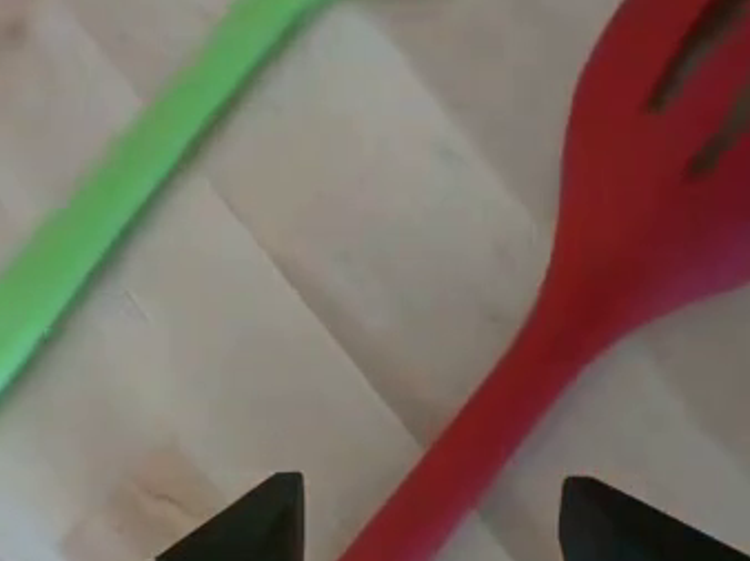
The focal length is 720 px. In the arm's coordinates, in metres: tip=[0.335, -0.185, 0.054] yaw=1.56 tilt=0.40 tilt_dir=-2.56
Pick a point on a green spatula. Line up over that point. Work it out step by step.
Green spatula: at (134, 196)
Going straight down, the gripper lands at: (462, 470)
Error right in the image ≈ -0.070 m
Error up in the image ≈ 0.058 m
Image right, in the arm's axes = (cos(yaw), sin(yaw)) = (cos(1.56), sin(1.56)) = (0.011, 1.000)
Image up, in the arm's axes = (-sin(yaw), cos(yaw)) = (-1.000, 0.011)
Move = error right · image right + error up · image up = -0.070 · (0.011, 1.000) + 0.058 · (-1.000, 0.011) = (-0.059, -0.069) m
Target = tip + move = (0.335, -0.185) + (-0.059, -0.069) = (0.276, -0.254) m
Distance to move = √((-0.059)² + (-0.069)²) = 0.091 m
Lined up already (within 0.02 m)? 0.091 ≥ 0.02, so no
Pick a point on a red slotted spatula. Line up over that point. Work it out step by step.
Red slotted spatula: at (629, 262)
Going straight down, the gripper lands at: (462, 470)
Error right in the image ≈ 0.032 m
Error up in the image ≈ 0.040 m
Image right, in the arm's axes = (cos(yaw), sin(yaw)) = (cos(1.56), sin(1.56)) = (0.011, 1.000)
Image up, in the arm's axes = (-sin(yaw), cos(yaw)) = (-1.000, 0.011)
Move = error right · image right + error up · image up = 0.032 · (0.011, 1.000) + 0.040 · (-1.000, 0.011) = (-0.040, 0.032) m
Target = tip + move = (0.335, -0.185) + (-0.040, 0.032) = (0.295, -0.153) m
Distance to move = √((-0.040)² + 0.032²) = 0.051 m
Lined up already (within 0.02 m)? 0.051 ≥ 0.02, so no
